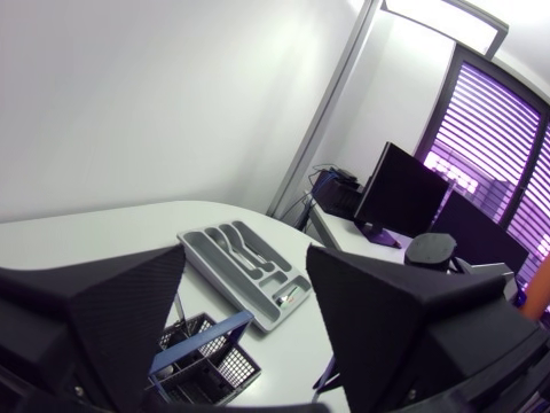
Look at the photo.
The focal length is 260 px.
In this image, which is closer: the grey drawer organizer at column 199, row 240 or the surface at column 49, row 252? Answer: The surface at column 49, row 252, I think.
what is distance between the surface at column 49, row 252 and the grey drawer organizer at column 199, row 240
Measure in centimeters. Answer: About 43.2 centimeters.
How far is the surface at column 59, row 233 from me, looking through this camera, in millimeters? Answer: Depth: 498 millimeters.
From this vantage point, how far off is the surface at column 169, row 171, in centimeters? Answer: The camera is 85.0 centimeters from the surface at column 169, row 171.
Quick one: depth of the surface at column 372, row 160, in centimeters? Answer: It's 218.2 centimeters away.
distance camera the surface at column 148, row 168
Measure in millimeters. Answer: Roughly 766 millimeters from the viewpoint.
